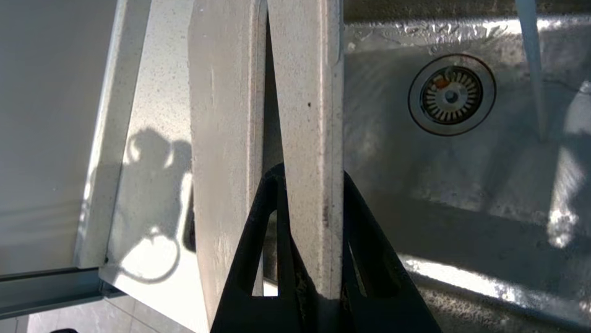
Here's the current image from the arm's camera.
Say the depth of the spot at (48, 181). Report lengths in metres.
0.544 metres, roughly.

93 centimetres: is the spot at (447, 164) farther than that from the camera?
no

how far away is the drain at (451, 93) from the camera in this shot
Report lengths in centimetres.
59.1 centimetres from the camera.

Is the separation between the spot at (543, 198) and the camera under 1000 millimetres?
yes

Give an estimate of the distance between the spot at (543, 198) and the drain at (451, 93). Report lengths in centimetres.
Around 18.2 centimetres.

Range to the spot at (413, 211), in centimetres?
59.2 centimetres from the camera.

